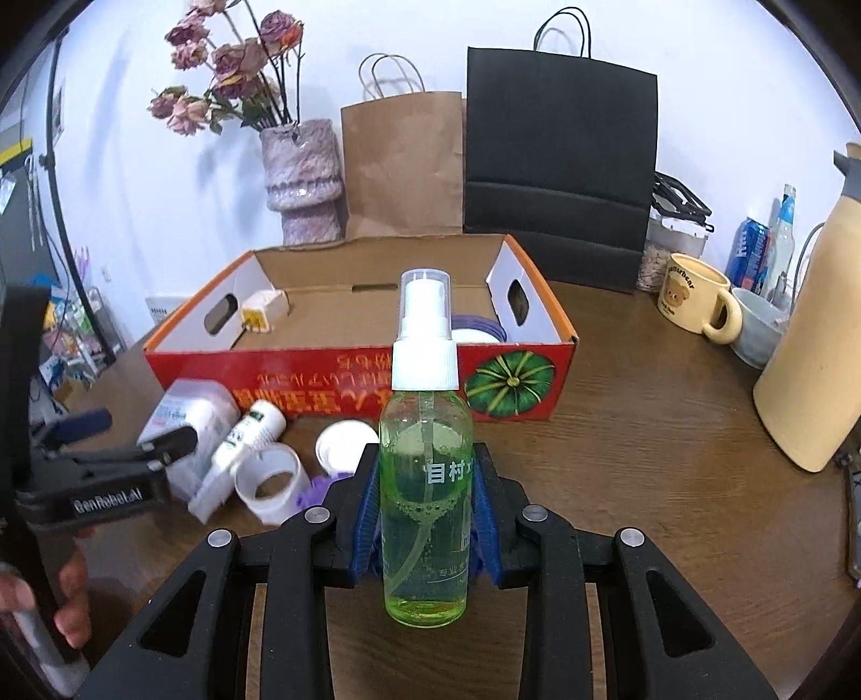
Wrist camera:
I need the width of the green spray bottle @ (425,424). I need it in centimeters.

2.9 cm

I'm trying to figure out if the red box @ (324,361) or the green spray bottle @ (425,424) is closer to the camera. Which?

the green spray bottle

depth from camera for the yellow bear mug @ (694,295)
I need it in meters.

0.297 m

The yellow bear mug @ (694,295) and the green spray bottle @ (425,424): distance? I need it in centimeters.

39.6 cm

